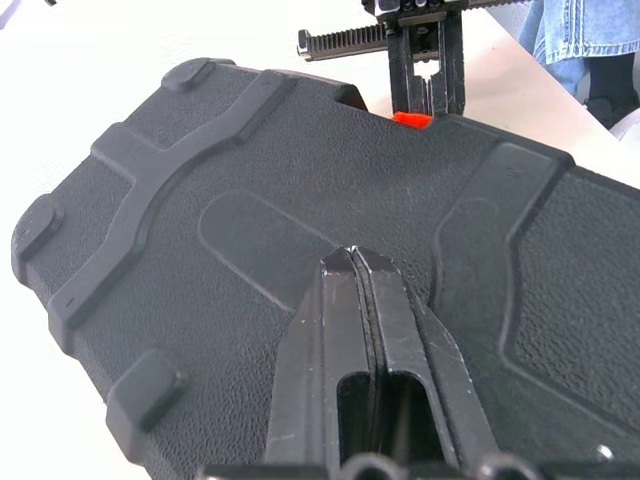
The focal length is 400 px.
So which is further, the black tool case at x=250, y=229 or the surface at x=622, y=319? The black tool case at x=250, y=229.
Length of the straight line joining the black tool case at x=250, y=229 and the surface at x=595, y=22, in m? 0.816 metres.
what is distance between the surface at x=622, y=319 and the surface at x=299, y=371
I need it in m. 0.079 metres.
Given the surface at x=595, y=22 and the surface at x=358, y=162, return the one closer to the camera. The surface at x=358, y=162.
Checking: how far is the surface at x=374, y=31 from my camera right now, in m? 0.160 metres.
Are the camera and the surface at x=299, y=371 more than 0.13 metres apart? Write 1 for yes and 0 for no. 0
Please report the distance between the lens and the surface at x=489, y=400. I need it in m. 0.089 metres.
